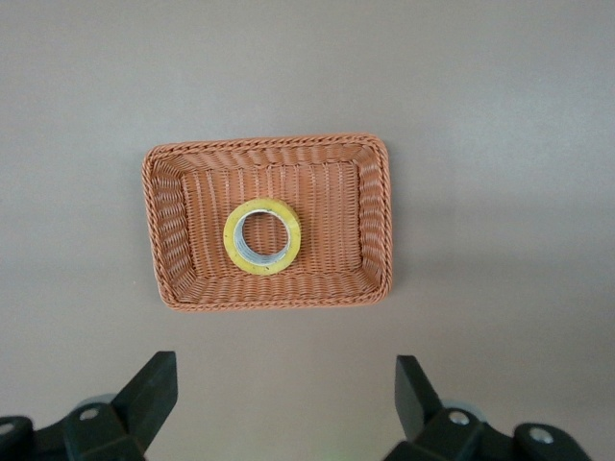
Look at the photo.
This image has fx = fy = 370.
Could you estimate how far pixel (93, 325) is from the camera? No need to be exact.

Pixel (93, 325) sits about 62 cm away.

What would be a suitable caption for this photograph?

Yellow Tape Roll in a Woven Basket

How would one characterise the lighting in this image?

Soft and diffuse, with faint shadows

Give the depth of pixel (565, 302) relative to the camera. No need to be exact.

About 60 cm from the camera.

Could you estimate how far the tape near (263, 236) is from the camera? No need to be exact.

59 cm or so.

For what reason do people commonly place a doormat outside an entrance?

A doormat allows visitors to wipe dirt and moisture from their shoes before entering.

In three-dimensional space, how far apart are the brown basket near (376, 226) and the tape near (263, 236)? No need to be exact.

Somewhere around 18 cm.

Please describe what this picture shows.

A rectangular woven basket holding a roll of yellow tape rests on a plain grey surface, with two black gripper fingers visible at the bottom edge.

